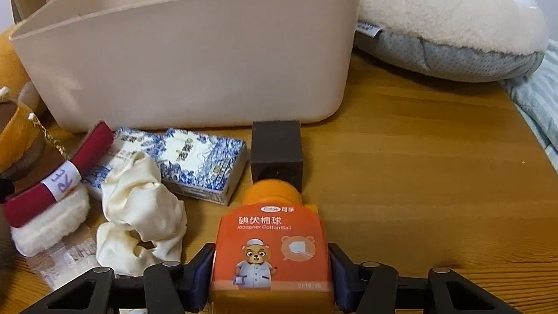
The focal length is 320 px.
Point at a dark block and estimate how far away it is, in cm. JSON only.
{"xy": [276, 156], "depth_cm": 19.2}
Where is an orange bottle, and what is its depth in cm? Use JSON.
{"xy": [272, 281], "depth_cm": 10.6}
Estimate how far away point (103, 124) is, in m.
0.209
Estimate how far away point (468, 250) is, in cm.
17.6
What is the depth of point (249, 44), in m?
0.187
